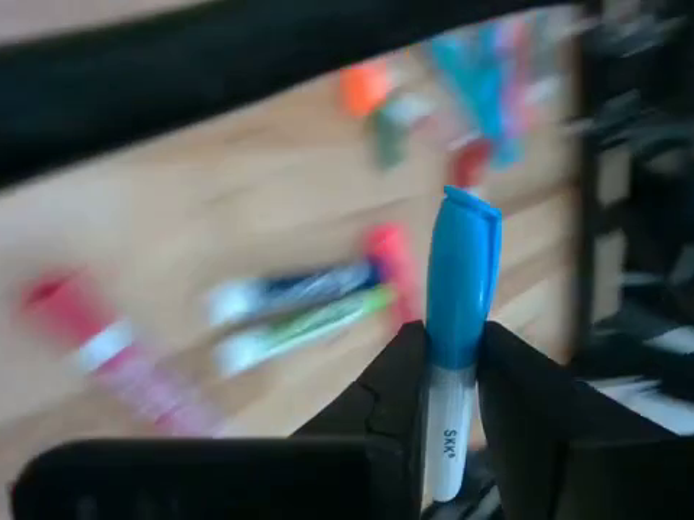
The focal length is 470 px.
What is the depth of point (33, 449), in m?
0.182
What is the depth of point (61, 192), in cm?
17.8
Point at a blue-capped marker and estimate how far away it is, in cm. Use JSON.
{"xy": [469, 224], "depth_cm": 8.7}
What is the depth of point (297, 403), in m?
0.283
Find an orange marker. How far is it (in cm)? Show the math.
Location: (366, 80)
Endpoints: (358, 63), (372, 110)
Size in the image = sqrt((372 - 358)**2 + (110 - 63)**2) = 49 px
True size ~ 2.9 cm
Depth = focal length * true size / size in the image = 470 * 2.9 / 49 = 27.8 cm
